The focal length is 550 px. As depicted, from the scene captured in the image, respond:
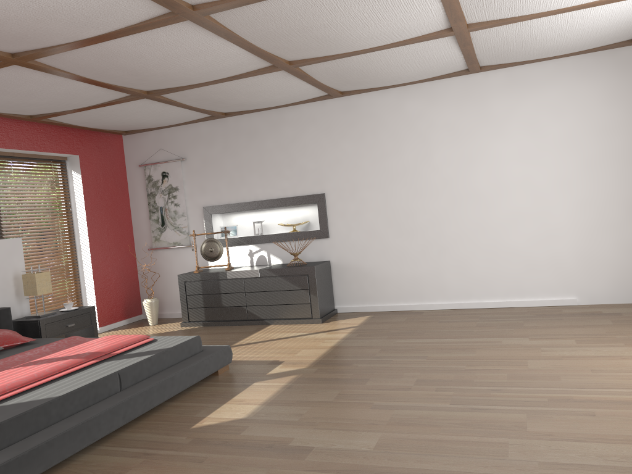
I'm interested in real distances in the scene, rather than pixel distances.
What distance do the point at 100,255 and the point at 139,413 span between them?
3.77 metres

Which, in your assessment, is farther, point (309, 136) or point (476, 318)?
point (309, 136)

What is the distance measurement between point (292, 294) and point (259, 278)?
1.40 ft

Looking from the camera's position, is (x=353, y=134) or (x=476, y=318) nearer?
(x=476, y=318)

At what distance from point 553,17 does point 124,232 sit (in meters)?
5.40

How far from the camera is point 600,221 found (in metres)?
5.26

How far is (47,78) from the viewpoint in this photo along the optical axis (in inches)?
163

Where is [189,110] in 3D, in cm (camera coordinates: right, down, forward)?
(-134, -134, 576)

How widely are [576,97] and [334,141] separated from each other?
8.12 feet

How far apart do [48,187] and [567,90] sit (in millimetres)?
5617

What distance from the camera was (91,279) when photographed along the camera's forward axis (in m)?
6.45

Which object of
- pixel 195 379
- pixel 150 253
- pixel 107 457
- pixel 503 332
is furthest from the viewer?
pixel 150 253

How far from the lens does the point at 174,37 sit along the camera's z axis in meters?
3.53

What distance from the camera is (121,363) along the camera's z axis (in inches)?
138

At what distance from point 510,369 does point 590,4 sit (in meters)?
2.50

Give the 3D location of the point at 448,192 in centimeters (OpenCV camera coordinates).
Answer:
(139, -47, 573)

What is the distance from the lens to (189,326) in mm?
6284

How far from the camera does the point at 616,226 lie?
5.21 m

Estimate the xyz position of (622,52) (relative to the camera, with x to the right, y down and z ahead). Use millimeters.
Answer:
(2852, -1720, 5094)

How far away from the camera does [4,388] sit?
301 centimetres

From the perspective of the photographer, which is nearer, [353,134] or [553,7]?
[553,7]

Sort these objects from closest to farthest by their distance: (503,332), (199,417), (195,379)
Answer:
(199,417)
(195,379)
(503,332)

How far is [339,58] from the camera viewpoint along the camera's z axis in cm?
442
